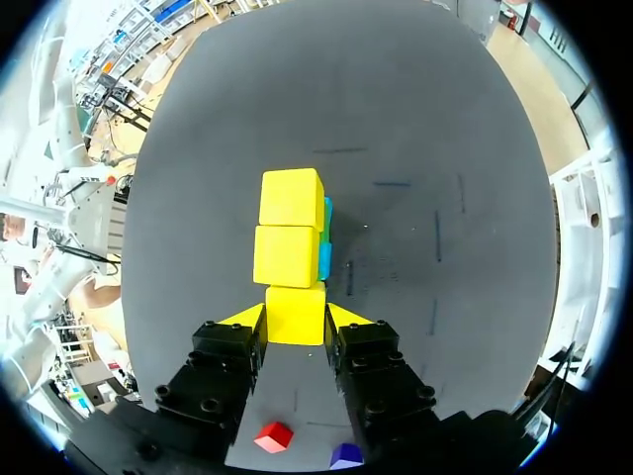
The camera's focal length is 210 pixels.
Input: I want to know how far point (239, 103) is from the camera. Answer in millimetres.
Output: 238 mm.
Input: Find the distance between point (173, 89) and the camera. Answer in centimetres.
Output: 30.2 cm.
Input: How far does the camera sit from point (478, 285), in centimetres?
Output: 14.4 cm.
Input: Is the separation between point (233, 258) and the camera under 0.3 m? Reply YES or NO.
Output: YES.
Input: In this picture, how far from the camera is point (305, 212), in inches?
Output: 4.1 in.
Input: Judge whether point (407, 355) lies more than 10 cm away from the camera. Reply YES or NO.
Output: YES.
